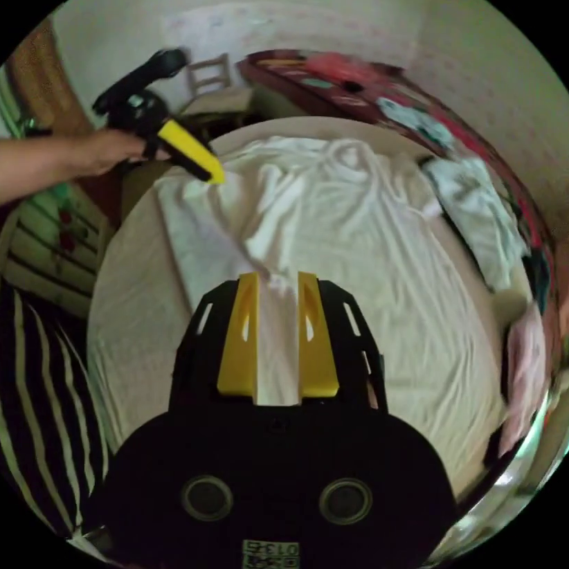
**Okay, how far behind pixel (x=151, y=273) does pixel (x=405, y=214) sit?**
6.6 cm.

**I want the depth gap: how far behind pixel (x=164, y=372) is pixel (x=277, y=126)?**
18.0 cm.

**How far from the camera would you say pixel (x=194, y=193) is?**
29.5 cm.

